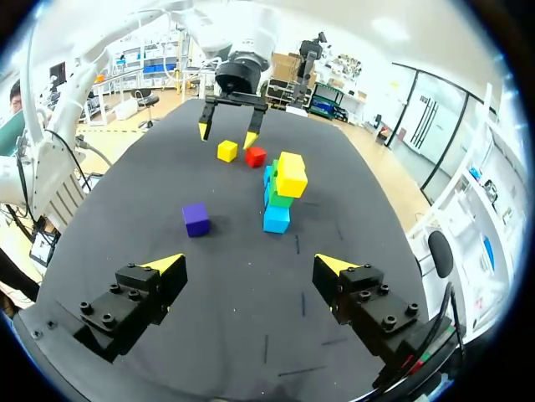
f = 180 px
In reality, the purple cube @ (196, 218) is 3.1cm wide.
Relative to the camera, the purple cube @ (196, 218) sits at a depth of 20.9cm.
